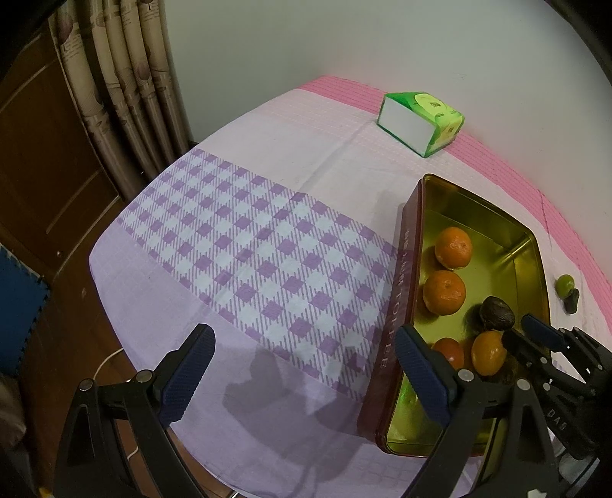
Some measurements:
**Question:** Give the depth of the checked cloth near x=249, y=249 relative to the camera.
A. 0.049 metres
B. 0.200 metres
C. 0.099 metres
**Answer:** B.

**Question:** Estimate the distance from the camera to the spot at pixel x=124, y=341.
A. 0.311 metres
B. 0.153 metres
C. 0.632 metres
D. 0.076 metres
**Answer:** B.

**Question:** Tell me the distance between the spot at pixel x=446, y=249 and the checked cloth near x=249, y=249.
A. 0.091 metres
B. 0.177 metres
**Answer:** B.

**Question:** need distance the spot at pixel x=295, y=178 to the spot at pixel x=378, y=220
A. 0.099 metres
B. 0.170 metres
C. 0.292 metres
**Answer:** A.

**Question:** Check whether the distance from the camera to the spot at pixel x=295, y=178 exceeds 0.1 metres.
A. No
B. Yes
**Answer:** B.

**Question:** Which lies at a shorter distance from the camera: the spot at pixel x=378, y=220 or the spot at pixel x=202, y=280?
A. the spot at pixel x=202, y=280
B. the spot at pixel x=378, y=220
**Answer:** A.

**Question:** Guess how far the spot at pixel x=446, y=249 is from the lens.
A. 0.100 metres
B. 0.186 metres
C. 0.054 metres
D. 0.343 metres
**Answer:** B.

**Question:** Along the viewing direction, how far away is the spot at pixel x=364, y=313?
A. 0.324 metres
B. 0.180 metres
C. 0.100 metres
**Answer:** B.

